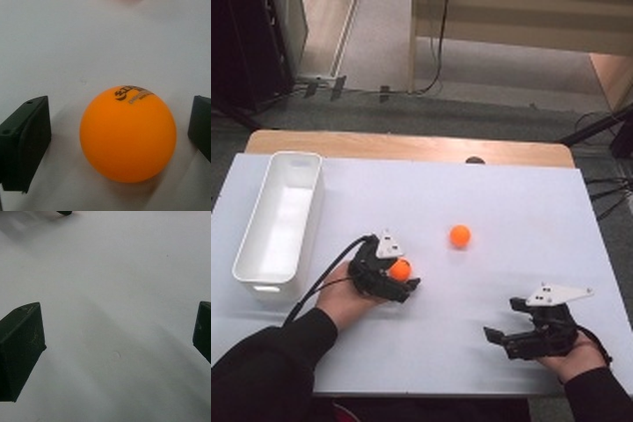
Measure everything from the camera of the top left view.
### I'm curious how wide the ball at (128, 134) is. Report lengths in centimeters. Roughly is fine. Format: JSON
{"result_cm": 4}

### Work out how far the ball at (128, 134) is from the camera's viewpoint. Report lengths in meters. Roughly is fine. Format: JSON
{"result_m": 0.07}

